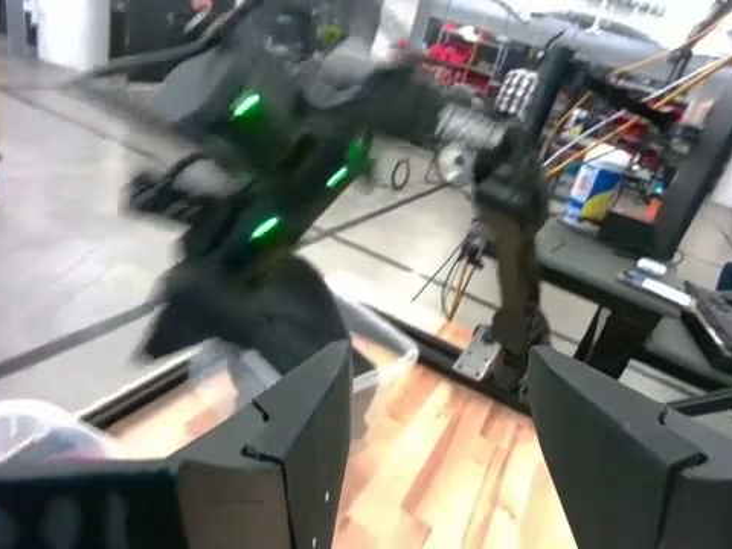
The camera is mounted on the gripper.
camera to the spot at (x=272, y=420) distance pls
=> 0.069 metres.
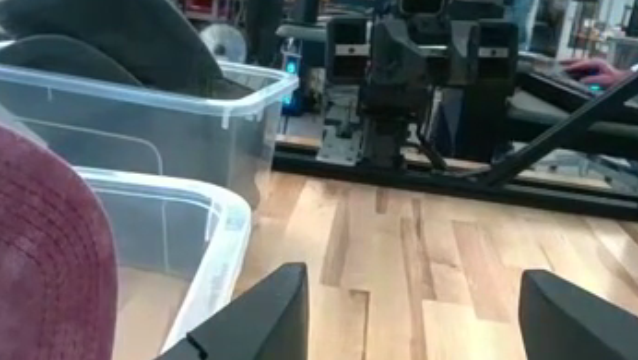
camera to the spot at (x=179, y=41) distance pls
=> 0.541 metres.
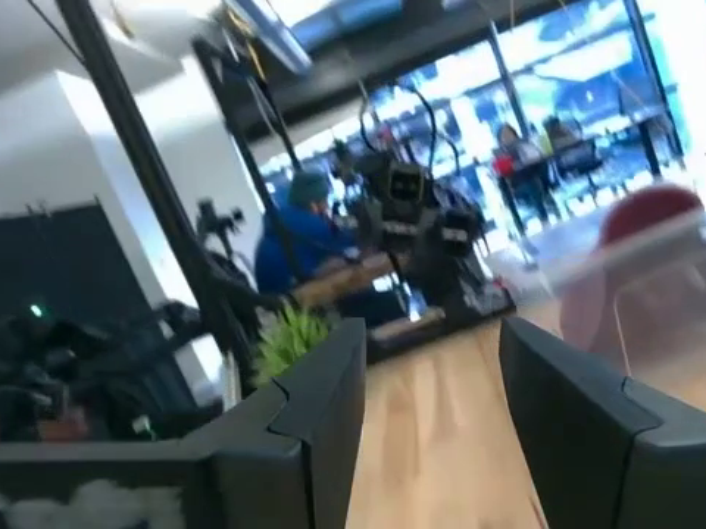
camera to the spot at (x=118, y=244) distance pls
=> 3.543 metres.
